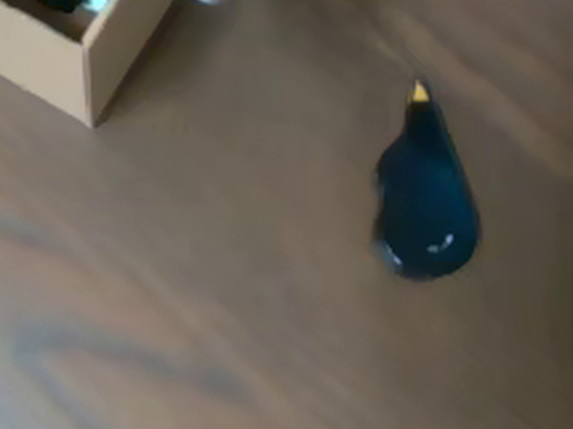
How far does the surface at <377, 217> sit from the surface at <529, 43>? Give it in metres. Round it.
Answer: Approx. 0.12 m
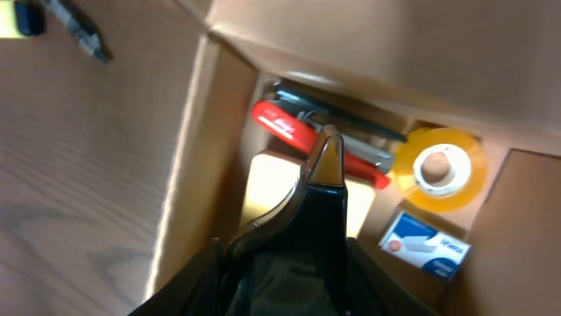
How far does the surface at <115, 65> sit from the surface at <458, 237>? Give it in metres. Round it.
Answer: Approx. 0.28 m
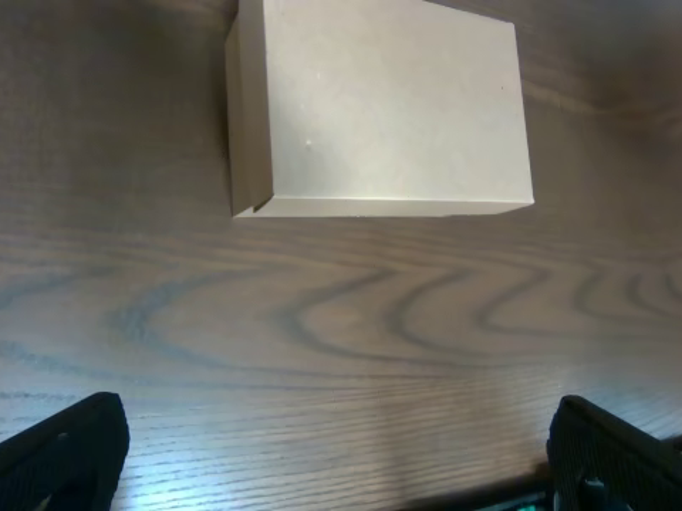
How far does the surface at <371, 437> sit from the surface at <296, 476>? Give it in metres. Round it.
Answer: Approx. 0.07 m
